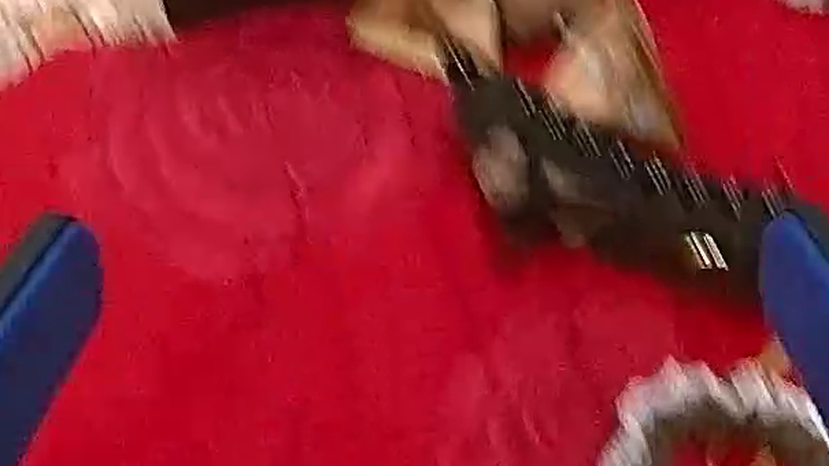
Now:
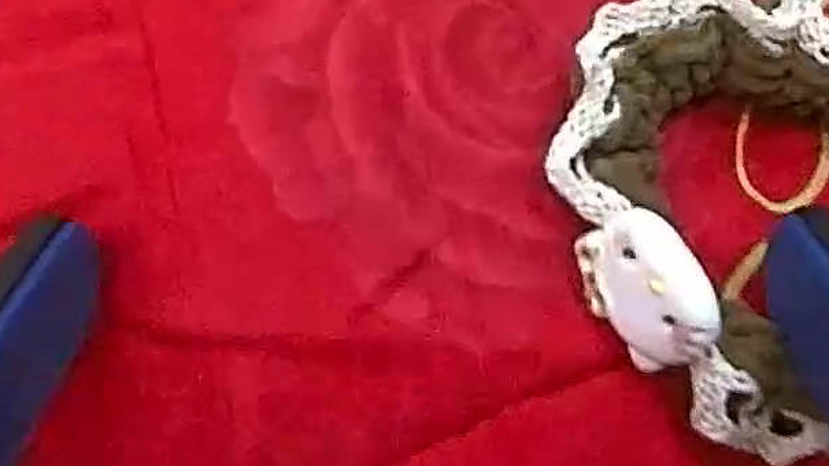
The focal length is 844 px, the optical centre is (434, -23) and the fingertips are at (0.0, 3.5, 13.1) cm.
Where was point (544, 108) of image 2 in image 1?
[604, 441]
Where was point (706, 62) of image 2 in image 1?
[696, 420]
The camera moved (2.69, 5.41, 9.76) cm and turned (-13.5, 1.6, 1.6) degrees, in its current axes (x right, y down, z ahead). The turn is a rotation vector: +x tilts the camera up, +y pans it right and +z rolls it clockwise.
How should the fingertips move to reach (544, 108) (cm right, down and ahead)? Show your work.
In image 1: (604, 441)
Lens distortion: too large to triangulate
Depth ≈ 12.5 cm
Right of the camera = (x − centre x) × depth / focal length = (544 − 434) × 12.5 / 844 = 1.6 cm
Down from the camera = (y − centre y) × depth / focal length = (108 − (-23)) × 12.5 / 844 = 1.9 cm
Offset = (right, down, depth) − fingertips = (1.6, 1.9, 12.5) − (0.0, 3.5, 13.1) = (1.6, -1.6, -0.6) cm
If I closed now, would that point be between the fingertips? maybe
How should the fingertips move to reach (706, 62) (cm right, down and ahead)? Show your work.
In image 1: (696, 420)
Lens distortion: too large to triangulate
Depth ≈ 11.8 cm
Right of the camera ≈ 4.0 cm
Down from the camera ≈ 1.2 cm
Offset = (right, down, depth) − fingertips = (4.0, 1.2, 11.8) − (0.0, 3.5, 13.1) = (4.0, -2.3, -1.3) cm
If I closed now, would that point be between the fingertips? no
